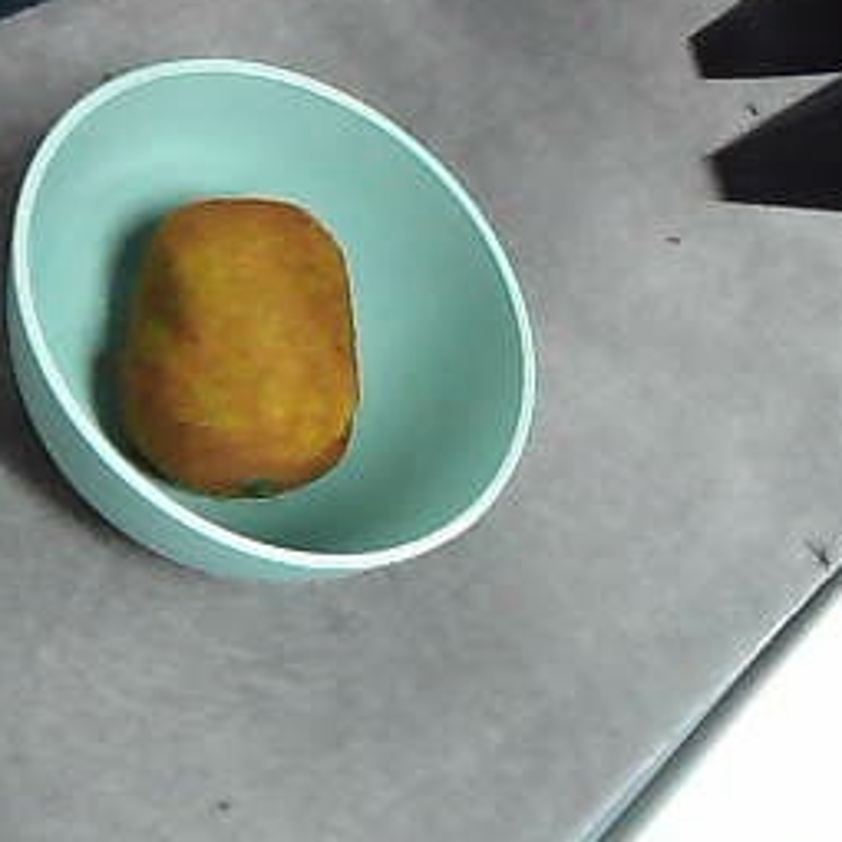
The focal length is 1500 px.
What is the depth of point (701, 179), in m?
0.481
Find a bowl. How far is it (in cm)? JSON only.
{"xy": [170, 137], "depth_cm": 34.8}
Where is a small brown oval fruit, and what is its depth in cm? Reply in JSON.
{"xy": [242, 391], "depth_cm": 32.7}
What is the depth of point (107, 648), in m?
0.333
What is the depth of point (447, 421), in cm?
35.7
